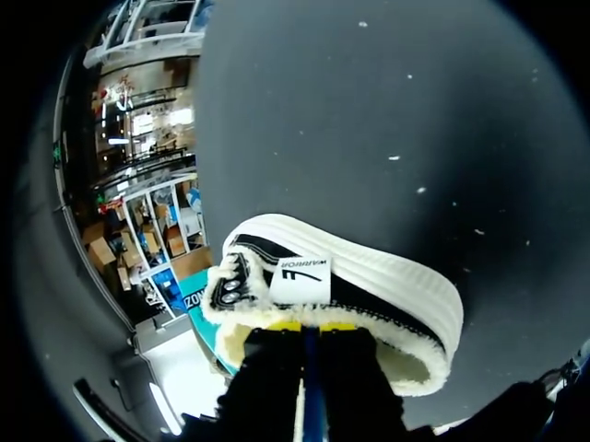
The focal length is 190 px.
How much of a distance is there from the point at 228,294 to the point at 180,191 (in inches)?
105.94

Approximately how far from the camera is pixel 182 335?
8.965ft

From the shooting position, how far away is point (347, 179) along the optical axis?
0.124 meters

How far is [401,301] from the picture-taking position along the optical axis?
82 millimetres

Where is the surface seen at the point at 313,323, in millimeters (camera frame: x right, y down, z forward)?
(3, 43, 87)

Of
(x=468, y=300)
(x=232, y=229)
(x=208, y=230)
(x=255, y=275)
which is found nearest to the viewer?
(x=468, y=300)

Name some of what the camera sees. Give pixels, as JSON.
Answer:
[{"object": "insole", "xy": [310, 354]}]

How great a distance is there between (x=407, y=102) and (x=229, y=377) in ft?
7.319

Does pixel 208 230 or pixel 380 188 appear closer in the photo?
pixel 380 188

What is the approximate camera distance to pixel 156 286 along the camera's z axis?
7.367 ft

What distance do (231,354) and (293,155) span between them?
0.159 meters

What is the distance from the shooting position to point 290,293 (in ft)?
0.346

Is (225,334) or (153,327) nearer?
(225,334)

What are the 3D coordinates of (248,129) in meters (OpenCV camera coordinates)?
(-0.068, -0.122, 0.190)

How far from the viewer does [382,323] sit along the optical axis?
0.249 ft

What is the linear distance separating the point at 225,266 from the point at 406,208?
0.145m

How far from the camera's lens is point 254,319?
0.312ft

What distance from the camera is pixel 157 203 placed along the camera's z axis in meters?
1.896
